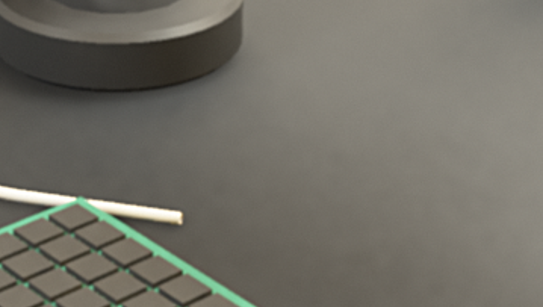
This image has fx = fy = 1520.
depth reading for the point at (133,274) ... 636 millimeters
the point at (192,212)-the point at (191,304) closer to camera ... the point at (191,304)
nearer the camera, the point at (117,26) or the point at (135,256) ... the point at (135,256)
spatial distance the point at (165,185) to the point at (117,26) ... 119 millimeters
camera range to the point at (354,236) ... 698 millimeters
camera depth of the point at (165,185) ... 734 millimeters
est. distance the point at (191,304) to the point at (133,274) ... 32 millimeters
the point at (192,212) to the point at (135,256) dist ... 72 millimeters
